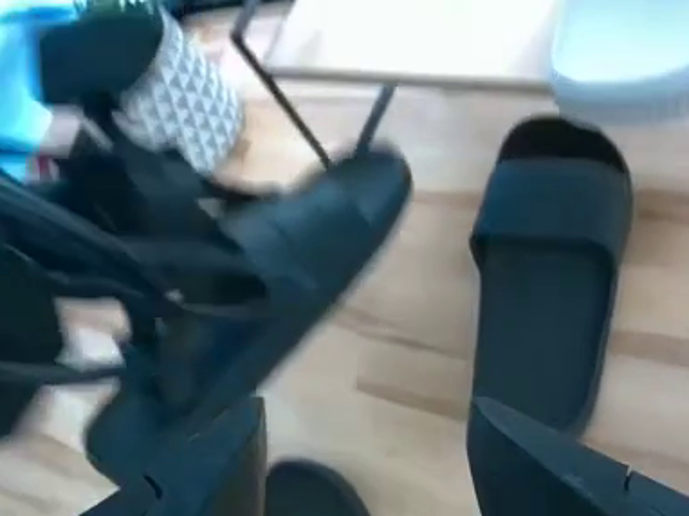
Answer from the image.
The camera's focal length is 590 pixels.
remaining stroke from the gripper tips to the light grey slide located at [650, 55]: 18.0 centimeters
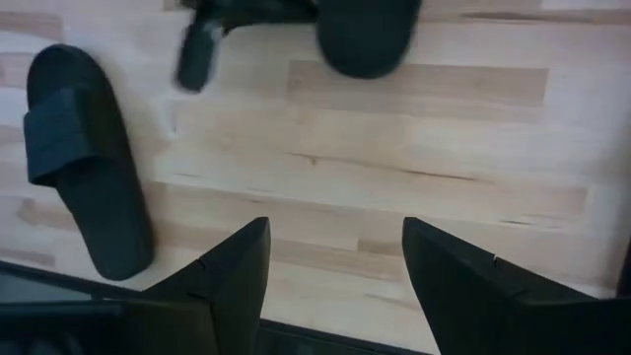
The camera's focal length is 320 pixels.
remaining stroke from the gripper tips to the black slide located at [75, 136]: 20.4 centimeters
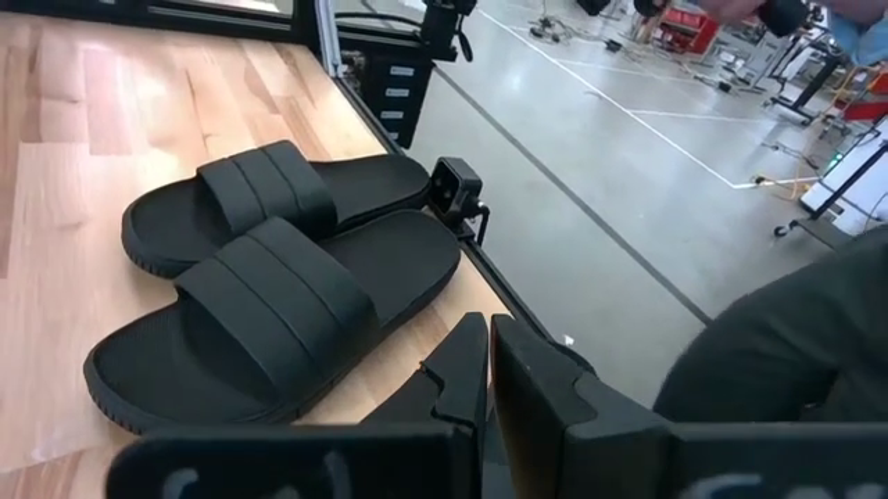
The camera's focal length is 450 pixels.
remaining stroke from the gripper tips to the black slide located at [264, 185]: 22.0 centimeters
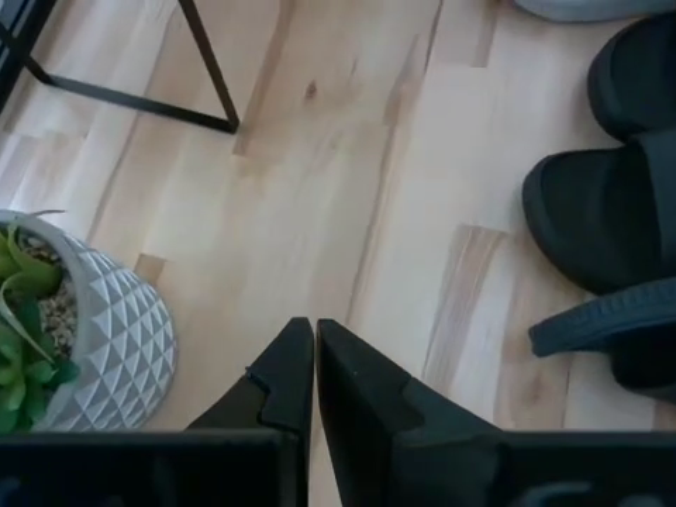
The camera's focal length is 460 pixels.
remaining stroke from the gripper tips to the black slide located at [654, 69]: 22.2 centimeters
